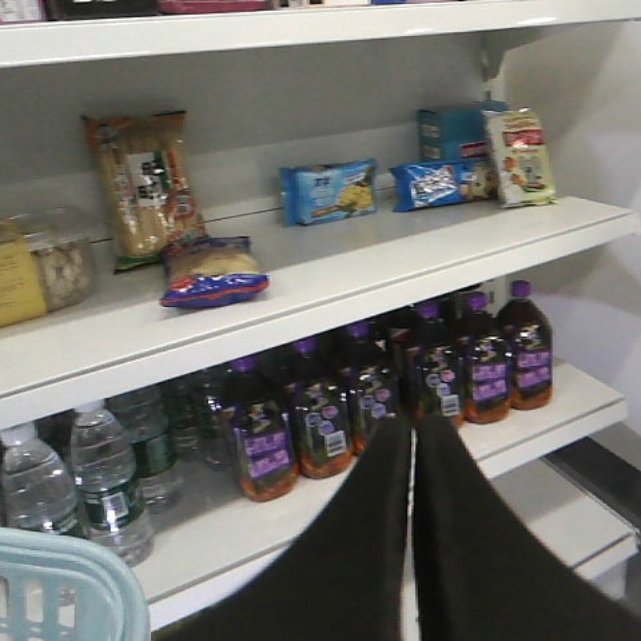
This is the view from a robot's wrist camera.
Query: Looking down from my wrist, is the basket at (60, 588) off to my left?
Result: yes
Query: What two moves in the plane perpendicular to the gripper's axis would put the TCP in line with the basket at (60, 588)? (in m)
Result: It's 0.182 m to the left and 0.192 m down.
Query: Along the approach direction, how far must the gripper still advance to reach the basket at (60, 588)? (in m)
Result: Still 0.167 m.
